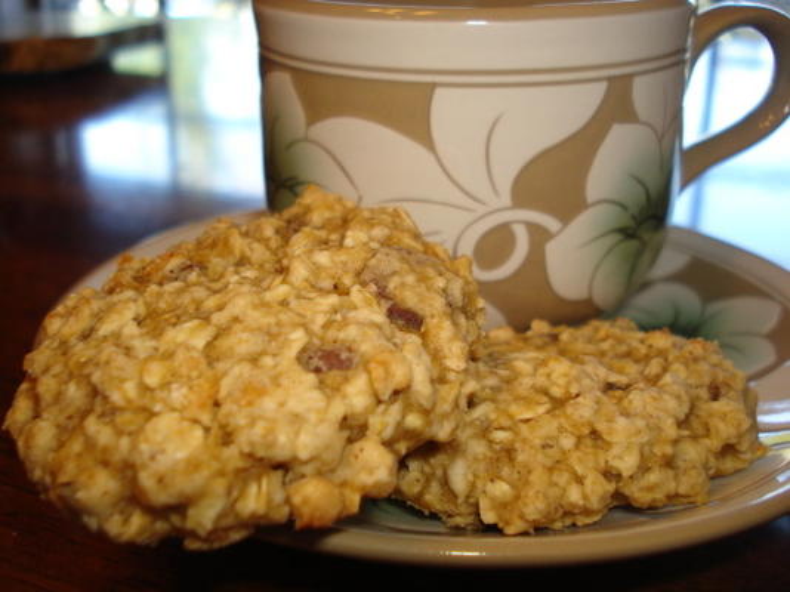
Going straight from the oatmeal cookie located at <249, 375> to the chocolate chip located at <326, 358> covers 1.2 centimeters.
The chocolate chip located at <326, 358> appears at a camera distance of 20.8 centimeters.
